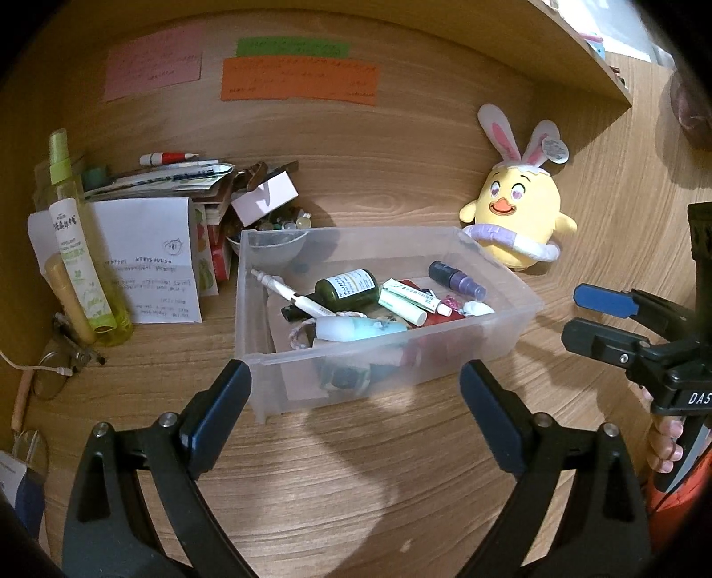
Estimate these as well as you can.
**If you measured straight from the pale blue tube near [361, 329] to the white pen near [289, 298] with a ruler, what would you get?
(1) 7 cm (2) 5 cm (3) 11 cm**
1

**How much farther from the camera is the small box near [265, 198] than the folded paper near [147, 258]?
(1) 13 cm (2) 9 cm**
2

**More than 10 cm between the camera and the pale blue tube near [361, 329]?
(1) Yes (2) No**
1

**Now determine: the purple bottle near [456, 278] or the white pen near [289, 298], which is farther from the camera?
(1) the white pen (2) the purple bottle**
2

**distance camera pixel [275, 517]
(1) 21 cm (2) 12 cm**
2

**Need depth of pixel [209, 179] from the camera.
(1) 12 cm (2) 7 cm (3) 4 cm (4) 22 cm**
4

